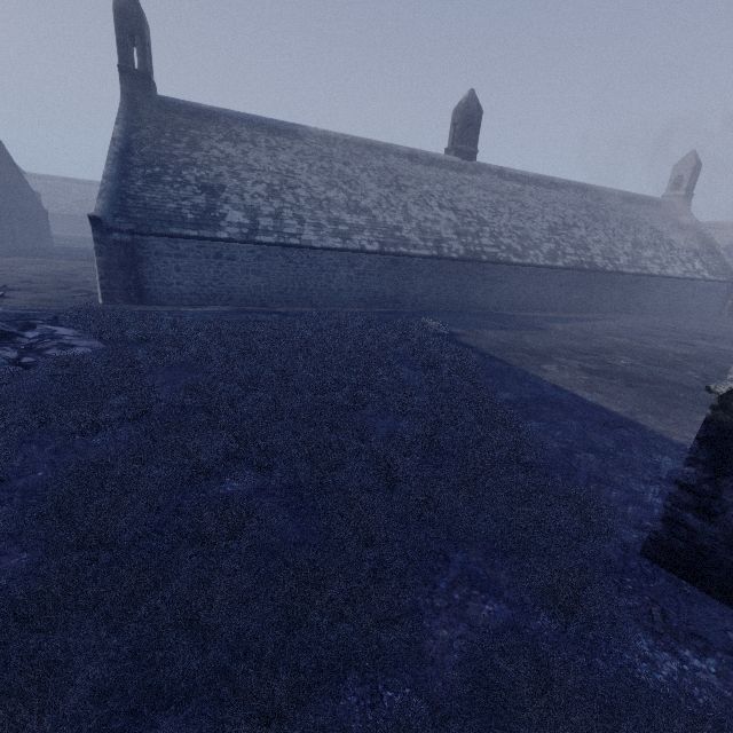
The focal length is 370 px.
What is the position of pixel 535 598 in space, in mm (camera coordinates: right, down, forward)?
(1578, 2167, 3424)

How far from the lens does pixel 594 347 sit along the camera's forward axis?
15.1 metres

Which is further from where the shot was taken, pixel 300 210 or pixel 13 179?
pixel 13 179

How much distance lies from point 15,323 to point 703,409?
1862 centimetres

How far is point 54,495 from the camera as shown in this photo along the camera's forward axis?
4.11 metres

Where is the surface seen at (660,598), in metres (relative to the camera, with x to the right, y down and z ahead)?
(3.14, 2.48, 3.91)

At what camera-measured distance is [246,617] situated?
2941mm

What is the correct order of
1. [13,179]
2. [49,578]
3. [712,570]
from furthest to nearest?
1. [13,179]
2. [712,570]
3. [49,578]

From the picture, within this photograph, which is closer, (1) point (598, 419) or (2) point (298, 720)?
(2) point (298, 720)

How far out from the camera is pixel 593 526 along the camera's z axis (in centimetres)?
444

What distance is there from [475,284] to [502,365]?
418 inches

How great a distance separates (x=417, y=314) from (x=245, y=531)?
15.9 m

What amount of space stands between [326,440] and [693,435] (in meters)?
7.99

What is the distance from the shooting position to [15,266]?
2172 centimetres

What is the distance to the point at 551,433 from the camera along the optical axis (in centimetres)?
736

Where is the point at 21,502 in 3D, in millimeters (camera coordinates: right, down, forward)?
(-4023, 1581, 4270)

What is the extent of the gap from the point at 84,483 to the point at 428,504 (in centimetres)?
410

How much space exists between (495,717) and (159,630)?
8.17ft

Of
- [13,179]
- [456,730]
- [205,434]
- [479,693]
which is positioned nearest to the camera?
[456,730]

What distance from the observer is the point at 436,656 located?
3.15 meters

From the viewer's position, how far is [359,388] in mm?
7906

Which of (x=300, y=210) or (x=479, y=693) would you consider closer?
(x=479, y=693)

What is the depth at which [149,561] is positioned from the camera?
3387 millimetres
